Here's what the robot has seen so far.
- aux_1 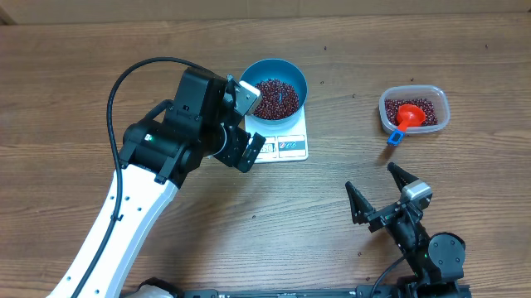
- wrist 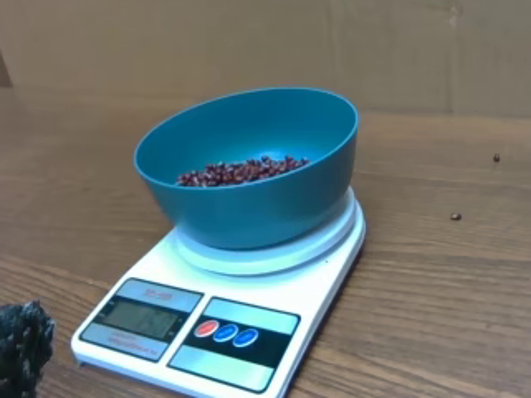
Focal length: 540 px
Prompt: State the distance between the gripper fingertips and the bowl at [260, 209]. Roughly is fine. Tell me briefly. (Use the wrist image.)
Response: Measured at the fingertips, my distance to the bowl at [260, 209] is 10 inches.

